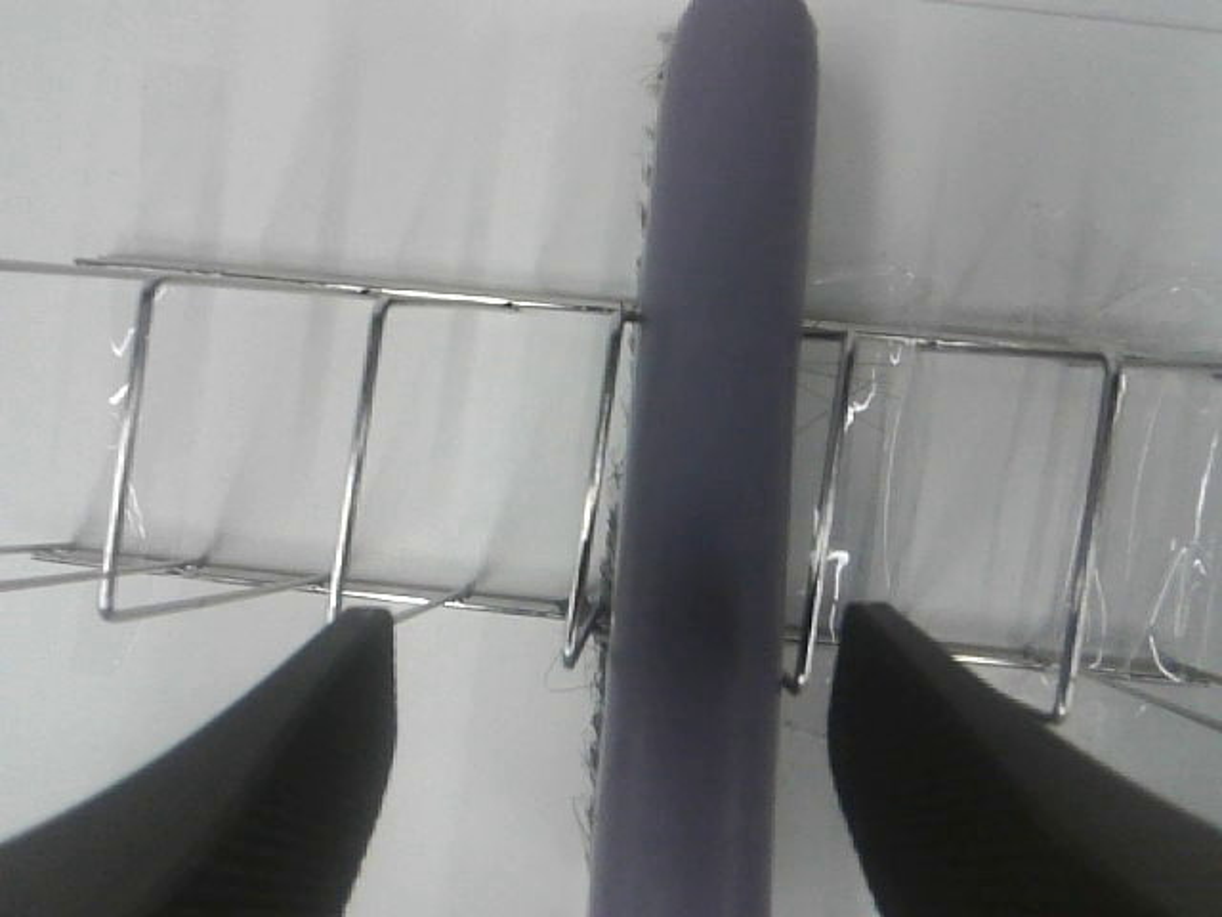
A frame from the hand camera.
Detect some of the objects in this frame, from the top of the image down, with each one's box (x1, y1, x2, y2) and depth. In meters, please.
1. dark gray cylindrical rod: [590, 0, 815, 917], 0.147 m
2. metal wire rack: [0, 258, 1222, 722], 0.260 m

